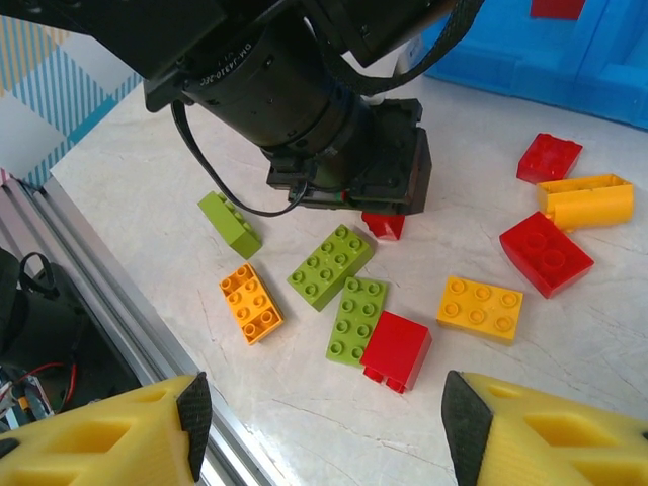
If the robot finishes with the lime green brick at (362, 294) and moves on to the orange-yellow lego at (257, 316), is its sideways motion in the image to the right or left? left
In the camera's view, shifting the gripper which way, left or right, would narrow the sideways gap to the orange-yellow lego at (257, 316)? left
